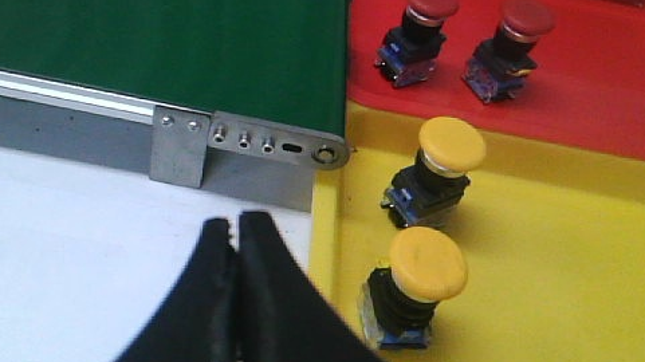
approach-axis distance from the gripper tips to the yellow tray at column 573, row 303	227mm
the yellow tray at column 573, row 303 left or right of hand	Right
